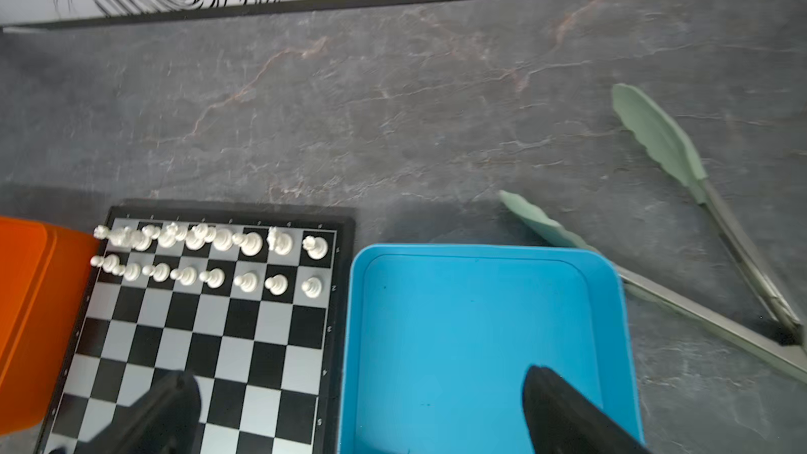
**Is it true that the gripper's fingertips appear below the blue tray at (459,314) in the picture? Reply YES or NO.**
YES.

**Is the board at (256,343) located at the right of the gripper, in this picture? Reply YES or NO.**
NO.

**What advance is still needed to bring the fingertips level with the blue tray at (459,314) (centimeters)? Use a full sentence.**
The blue tray at (459,314) lies ahead of the gripper tips, along the gripper axis, by 14.6 centimeters.

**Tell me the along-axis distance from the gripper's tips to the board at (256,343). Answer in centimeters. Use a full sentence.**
For the fingertips to be even with the board at (256,343), the arm must advance 14.8 centimeters.

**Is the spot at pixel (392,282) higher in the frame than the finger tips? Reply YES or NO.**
YES.

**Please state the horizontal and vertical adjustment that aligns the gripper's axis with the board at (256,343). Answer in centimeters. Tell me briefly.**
The gripper should go 8.6 centimeters left and 15.7 centimeters down.

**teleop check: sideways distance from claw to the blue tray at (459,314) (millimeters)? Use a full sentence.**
The horizontal offset in the image from the tool tip to the blue tray at (459,314) is 85 millimeters right.

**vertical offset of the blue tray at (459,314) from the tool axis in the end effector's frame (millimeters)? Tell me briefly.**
The gripper should go 125 millimeters down.

